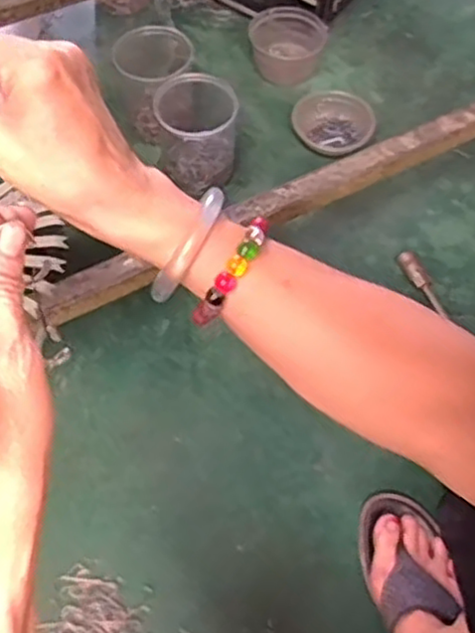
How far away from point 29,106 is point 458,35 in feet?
3.391

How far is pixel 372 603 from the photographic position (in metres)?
0.726

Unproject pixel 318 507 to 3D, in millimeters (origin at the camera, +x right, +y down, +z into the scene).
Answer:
(82, 190, 764)

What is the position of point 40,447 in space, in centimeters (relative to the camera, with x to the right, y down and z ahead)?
(-6.8, 4.4, 25.2)

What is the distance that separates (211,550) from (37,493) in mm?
531

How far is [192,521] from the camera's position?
30.03 inches

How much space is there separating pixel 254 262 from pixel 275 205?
0.416 m

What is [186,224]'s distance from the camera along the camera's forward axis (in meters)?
0.341

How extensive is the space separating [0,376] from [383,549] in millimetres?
560

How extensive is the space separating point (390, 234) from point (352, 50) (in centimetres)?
34.9

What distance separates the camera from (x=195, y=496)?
77.4 centimetres

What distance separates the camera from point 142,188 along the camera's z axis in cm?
33.8

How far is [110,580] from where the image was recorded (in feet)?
2.400

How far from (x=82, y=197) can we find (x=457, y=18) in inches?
41.42

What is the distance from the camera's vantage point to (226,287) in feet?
1.131

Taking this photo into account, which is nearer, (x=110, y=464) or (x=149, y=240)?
(x=149, y=240)

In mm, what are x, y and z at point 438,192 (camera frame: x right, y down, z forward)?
(278, -175, 977)

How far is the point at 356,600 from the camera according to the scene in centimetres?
73.0

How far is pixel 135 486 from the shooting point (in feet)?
2.560

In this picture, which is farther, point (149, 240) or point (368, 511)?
point (368, 511)
